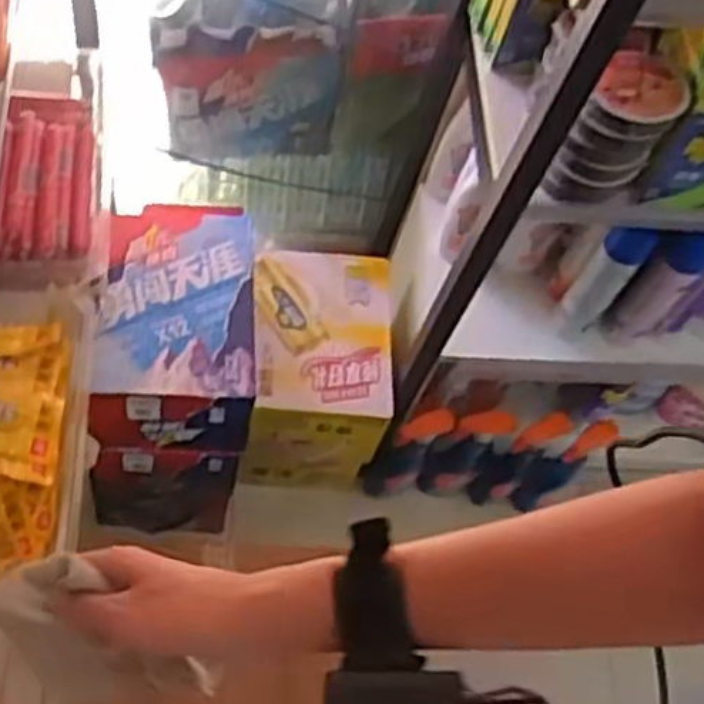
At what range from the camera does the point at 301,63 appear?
137.2 centimetres

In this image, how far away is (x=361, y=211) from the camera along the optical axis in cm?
176.7

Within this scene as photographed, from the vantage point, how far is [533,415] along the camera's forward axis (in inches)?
60.89

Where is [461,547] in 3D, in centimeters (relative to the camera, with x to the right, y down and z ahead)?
(5.2, 10.0, 50.7)

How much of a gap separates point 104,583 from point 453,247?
87.7cm

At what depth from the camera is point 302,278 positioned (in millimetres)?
1385

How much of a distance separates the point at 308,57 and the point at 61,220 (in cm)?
66.7

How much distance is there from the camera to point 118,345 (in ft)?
3.635

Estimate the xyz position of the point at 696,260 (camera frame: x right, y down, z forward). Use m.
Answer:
(0.379, -0.106, 1.167)

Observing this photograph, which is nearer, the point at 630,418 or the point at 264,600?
the point at 264,600

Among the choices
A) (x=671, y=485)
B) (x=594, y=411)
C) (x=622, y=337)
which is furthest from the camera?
(x=594, y=411)

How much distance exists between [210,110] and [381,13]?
1.003 ft

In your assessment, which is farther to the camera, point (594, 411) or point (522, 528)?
point (594, 411)

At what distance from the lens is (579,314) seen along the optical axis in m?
1.281

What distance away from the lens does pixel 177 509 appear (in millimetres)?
1446

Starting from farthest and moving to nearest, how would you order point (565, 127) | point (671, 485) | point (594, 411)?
point (594, 411)
point (565, 127)
point (671, 485)

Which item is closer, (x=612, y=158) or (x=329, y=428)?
(x=612, y=158)

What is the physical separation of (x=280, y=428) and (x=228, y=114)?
0.497 m

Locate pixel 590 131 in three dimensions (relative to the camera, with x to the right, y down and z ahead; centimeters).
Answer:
(21.2, -20.4, 92.5)

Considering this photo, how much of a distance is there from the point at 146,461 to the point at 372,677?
0.809 metres

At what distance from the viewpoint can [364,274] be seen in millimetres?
1404

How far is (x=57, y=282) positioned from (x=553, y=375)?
0.722m

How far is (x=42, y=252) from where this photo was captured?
78.9 centimetres
